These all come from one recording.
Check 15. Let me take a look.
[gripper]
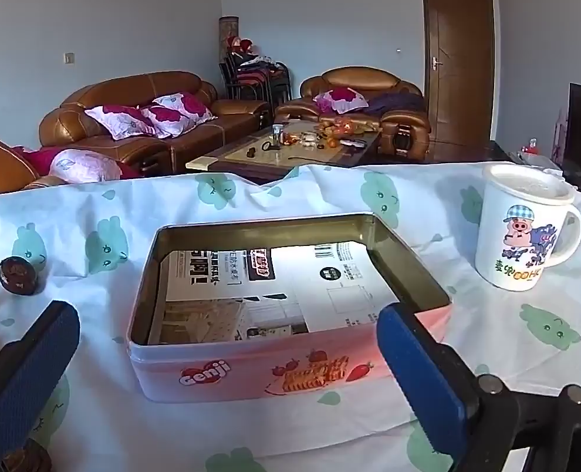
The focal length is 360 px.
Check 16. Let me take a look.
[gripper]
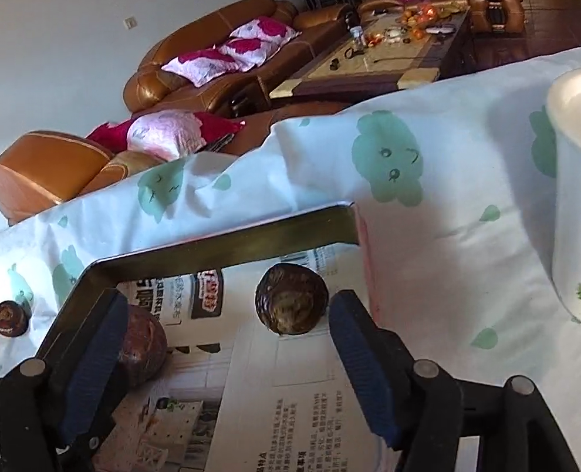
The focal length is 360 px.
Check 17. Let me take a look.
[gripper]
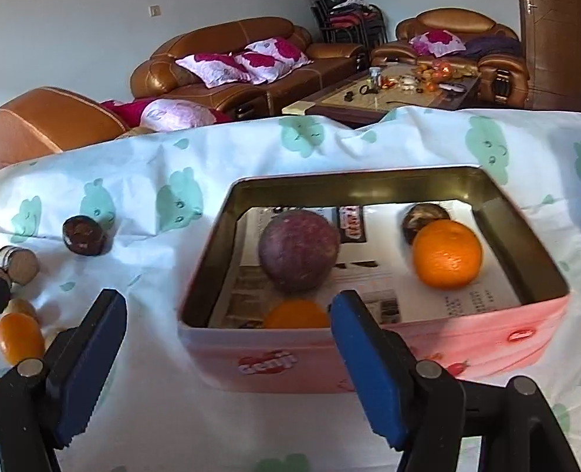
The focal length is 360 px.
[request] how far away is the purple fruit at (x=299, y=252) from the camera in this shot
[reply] about 21 centimetres
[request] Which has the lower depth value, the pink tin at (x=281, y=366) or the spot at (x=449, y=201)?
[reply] the pink tin at (x=281, y=366)
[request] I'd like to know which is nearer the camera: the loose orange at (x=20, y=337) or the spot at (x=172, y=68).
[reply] the loose orange at (x=20, y=337)
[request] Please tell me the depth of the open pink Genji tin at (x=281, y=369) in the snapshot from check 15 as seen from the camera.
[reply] about 20 centimetres
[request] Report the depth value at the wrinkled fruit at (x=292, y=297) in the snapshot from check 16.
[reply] about 19 centimetres
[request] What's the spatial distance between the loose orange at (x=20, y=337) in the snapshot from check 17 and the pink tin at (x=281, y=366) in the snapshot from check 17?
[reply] about 17 centimetres
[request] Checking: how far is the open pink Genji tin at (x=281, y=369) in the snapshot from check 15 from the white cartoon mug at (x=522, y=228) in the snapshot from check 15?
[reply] about 23 centimetres
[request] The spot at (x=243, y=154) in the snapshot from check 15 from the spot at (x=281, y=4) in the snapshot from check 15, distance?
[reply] about 315 centimetres
